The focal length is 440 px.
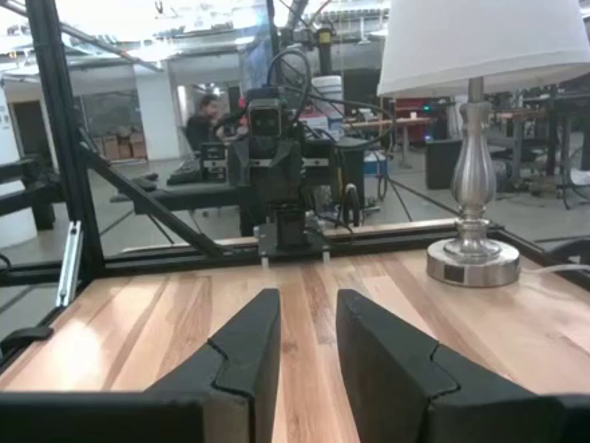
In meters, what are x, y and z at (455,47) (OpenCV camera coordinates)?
(0.188, -0.205, 0.526)

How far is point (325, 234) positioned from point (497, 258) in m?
0.30

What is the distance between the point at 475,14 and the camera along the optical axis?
1.694ft

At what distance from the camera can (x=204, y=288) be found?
67.6 cm

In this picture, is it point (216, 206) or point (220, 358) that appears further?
point (216, 206)

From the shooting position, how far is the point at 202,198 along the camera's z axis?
4.086ft

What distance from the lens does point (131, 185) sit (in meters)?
0.77

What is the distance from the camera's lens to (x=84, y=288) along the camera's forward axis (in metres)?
0.71

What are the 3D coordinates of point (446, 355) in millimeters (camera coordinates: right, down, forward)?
(25, 22, 72)

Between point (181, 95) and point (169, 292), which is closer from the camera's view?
point (169, 292)

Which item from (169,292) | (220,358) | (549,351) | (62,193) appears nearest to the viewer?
(220,358)

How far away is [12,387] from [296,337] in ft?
1.03

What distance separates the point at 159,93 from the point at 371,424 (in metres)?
4.93

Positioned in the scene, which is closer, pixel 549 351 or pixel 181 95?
pixel 549 351

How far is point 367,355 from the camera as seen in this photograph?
0.08 m

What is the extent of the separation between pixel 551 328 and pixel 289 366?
0.29 meters

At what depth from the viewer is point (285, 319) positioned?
0.56 meters

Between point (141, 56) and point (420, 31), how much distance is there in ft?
14.96

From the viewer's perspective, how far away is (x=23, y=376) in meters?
0.46

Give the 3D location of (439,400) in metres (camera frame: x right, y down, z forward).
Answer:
(0.019, 0.024, 0.058)

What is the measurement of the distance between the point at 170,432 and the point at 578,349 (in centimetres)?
52.4

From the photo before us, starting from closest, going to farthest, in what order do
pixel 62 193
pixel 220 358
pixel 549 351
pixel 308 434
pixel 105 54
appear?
pixel 220 358 < pixel 308 434 < pixel 549 351 < pixel 62 193 < pixel 105 54

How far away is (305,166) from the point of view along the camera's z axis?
0.61 m
